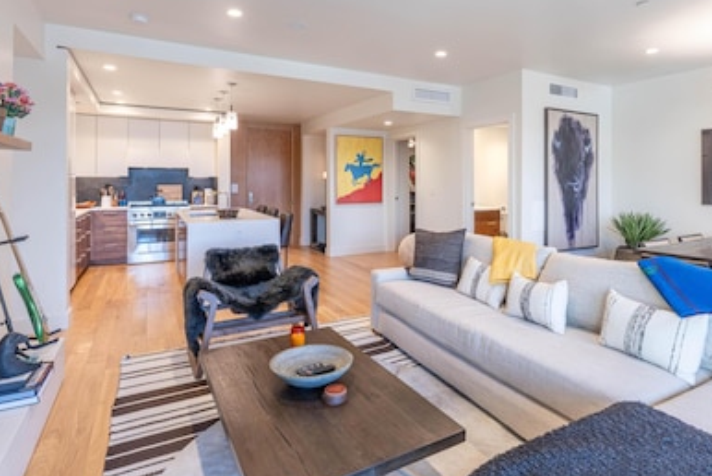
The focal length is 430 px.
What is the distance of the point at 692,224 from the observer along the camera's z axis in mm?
5105

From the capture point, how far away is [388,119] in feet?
21.0

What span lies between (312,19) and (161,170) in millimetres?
4969

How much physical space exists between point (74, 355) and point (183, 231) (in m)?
2.11

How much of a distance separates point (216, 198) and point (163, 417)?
17.4 feet

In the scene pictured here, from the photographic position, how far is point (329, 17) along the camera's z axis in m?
3.43

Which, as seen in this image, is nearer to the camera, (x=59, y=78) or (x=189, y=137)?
(x=59, y=78)

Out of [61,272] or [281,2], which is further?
[61,272]

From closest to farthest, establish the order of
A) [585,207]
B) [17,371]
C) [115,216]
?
[17,371] < [585,207] < [115,216]

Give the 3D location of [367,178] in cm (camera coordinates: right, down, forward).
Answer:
(27, -113, 769)

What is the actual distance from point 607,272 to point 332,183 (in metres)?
5.45

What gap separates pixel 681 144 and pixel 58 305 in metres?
7.00

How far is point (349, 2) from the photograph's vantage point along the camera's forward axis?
312cm

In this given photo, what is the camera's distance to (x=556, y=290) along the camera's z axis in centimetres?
245

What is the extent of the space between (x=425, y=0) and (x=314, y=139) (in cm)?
549

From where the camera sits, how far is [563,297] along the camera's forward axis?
7.97 ft

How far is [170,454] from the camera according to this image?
2322 millimetres

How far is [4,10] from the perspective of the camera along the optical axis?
2746 mm

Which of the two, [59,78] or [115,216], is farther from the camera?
[115,216]

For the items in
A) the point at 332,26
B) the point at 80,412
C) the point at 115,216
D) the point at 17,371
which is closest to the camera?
the point at 17,371

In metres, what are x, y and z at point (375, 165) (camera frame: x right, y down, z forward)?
(0.40, -1.38, 7.73)

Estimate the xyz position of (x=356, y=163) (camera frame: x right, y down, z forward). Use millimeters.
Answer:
(67, -1371, 7542)

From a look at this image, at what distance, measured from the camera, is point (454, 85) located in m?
5.80
